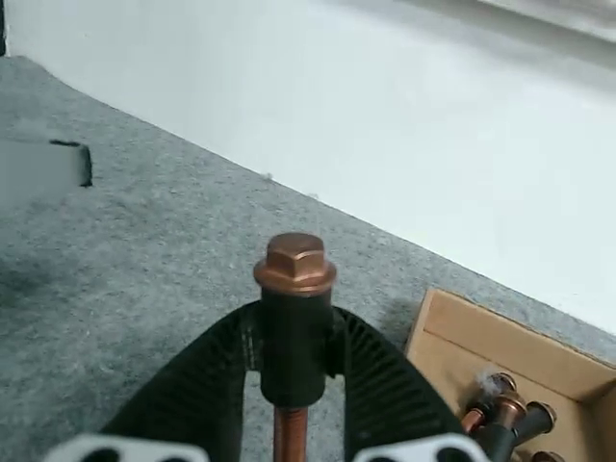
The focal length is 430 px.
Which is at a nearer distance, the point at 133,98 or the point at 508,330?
the point at 508,330

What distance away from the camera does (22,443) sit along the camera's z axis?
0.662 ft

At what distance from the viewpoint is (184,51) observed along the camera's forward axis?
1.691ft

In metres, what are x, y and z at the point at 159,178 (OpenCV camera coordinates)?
(-0.168, -0.055, 0.455)

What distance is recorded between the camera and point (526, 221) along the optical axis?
1.420 feet

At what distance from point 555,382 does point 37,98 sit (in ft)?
2.09

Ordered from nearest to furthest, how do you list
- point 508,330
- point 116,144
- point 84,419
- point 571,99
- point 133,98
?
point 84,419 < point 508,330 < point 571,99 < point 116,144 < point 133,98

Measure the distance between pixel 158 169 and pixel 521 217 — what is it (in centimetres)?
38.1

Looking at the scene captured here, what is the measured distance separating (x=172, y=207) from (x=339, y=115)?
0.20 m

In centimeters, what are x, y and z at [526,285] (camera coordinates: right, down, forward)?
(21.7, 5.7, 45.8)

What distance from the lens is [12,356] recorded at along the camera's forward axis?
0.780ft

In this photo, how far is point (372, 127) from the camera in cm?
45.9

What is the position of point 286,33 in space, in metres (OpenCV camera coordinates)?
(-0.035, -0.208, 0.458)

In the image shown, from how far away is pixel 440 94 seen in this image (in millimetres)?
419

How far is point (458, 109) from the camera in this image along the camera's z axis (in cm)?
41.8

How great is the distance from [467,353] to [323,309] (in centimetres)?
27.6

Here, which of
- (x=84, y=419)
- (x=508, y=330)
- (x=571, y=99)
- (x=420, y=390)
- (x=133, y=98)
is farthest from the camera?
(x=133, y=98)

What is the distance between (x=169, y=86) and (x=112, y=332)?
0.37 m

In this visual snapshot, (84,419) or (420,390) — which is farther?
(84,419)

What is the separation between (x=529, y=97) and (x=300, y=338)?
1.218 feet

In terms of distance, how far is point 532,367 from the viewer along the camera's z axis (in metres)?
0.34

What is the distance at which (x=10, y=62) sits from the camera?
2.054 feet
